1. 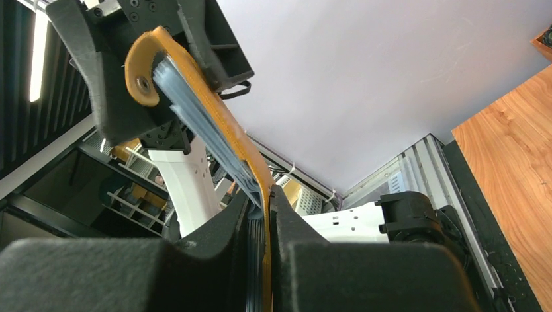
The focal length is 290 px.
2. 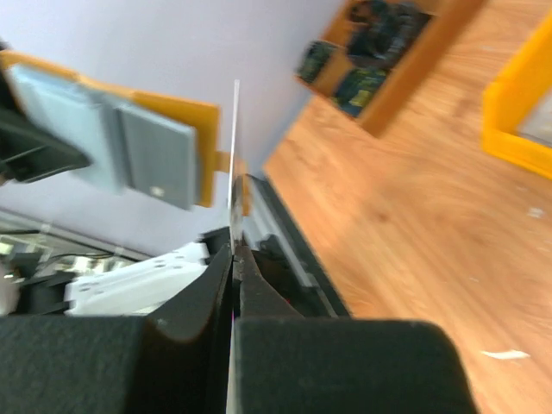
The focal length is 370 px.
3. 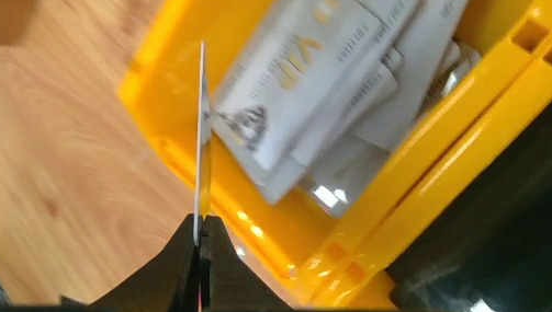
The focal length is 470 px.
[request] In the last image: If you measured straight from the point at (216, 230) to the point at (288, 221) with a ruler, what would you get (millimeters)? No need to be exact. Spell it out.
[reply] one hundred seven millimetres
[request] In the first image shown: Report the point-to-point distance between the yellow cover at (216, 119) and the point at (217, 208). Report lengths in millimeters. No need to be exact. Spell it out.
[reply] three hundred twenty-nine millimetres
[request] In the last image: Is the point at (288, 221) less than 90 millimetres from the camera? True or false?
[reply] false
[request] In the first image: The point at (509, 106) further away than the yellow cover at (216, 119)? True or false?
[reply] true
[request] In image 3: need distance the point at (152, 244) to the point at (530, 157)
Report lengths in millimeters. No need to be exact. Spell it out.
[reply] two hundred twenty-three millimetres
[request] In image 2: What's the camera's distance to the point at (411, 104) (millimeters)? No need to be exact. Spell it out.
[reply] five hundred forty-one millimetres
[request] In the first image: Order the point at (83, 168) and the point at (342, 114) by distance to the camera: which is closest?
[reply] the point at (342, 114)
